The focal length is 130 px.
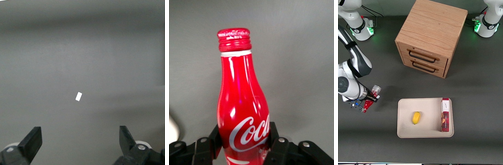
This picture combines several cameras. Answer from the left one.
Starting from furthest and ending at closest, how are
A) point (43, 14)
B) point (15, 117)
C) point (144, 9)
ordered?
point (15, 117)
point (43, 14)
point (144, 9)

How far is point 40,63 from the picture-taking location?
0.579 meters

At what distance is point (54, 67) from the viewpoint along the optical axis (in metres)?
0.575

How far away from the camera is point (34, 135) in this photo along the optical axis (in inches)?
4.84

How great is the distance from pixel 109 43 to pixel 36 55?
31.2 cm

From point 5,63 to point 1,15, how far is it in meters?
0.196

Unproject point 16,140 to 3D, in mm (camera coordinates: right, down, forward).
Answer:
(-315, 276, 644)

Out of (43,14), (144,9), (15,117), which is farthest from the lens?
(15,117)

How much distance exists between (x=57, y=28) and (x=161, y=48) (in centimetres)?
43.0

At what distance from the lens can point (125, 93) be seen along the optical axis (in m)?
0.555

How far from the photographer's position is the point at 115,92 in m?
0.559

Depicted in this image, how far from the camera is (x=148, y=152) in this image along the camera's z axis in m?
0.089

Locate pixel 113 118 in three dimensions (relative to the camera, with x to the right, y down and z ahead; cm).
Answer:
(13.8, 15.6, 57.4)

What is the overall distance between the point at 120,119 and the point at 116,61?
0.251m

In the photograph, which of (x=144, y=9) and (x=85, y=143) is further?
(x=85, y=143)

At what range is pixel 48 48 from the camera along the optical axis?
0.570 meters

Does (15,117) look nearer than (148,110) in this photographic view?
No

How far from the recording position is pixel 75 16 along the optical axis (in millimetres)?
545

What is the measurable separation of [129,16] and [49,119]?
54.8cm

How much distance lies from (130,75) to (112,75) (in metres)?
0.074

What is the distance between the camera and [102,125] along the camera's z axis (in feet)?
1.912

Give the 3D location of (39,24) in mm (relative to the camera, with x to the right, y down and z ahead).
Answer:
(-177, -238, 563)

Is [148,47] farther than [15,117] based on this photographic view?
No
